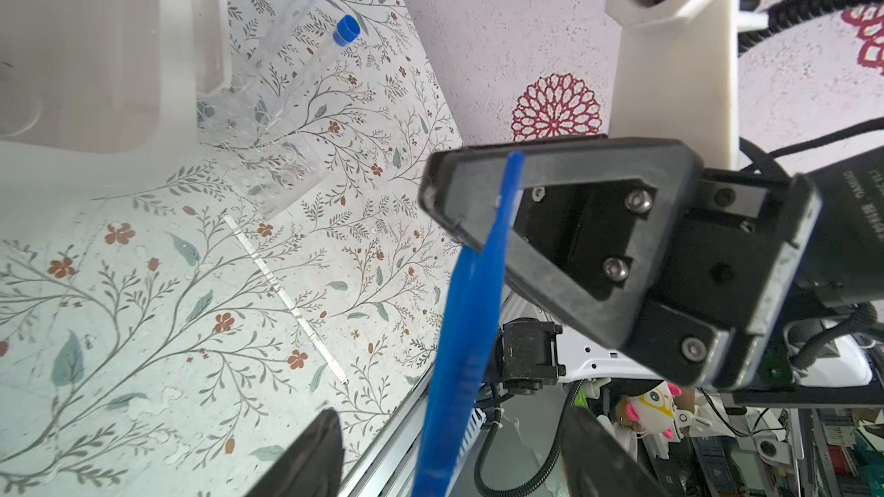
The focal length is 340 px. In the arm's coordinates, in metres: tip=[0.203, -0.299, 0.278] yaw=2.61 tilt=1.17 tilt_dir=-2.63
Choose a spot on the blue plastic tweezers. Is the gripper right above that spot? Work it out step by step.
Blue plastic tweezers: at (461, 342)
Going straight down, the gripper lands at: (165, 419)
Error right in the picture ~ -0.012 m (measured parallel to the ground, though from here the point appears right of the landing spot)
Error up in the picture ~ 0.018 m
Picture right, in the arm's axes = (cos(yaw), sin(yaw)) = (cos(2.61), sin(2.61)) = (-0.862, 0.507)
Picture up, in the arm's axes = (-sin(yaw), cos(yaw)) = (-0.507, -0.862)
Move = error right * picture right + error up * picture up = -0.012 * (-0.862, 0.507) + 0.018 * (-0.507, -0.862) = (0.001, -0.022) m
Target = tip + move = (0.203, -0.299) + (0.001, -0.022) = (0.204, -0.321) m
Distance to move = sqrt(0.001**2 + (-0.022)**2) = 0.022 m
Lined up (within 0.02 m)? 0.022 >= 0.02, so no
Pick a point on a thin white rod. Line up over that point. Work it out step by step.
Thin white rod: at (284, 299)
Going straight down, the gripper lands at: (165, 419)
Error right in the picture ~ 0.066 m
Error up in the picture ~ 0.098 m
Picture right, in the arm's axes = (cos(yaw), sin(yaw)) = (cos(2.61), sin(2.61)) = (-0.862, 0.507)
Picture up, in the arm's axes = (-sin(yaw), cos(yaw)) = (-0.507, -0.862)
Move = error right * picture right + error up * picture up = 0.066 * (-0.862, 0.507) + 0.098 * (-0.507, -0.862) = (-0.107, -0.051) m
Target = tip + move = (0.203, -0.299) + (-0.107, -0.051) = (0.096, -0.350) m
Distance to move = sqrt((-0.107)**2 + (-0.051)**2) = 0.119 m
Lined up before moving (within 0.02 m)? 0.119 >= 0.02, so no
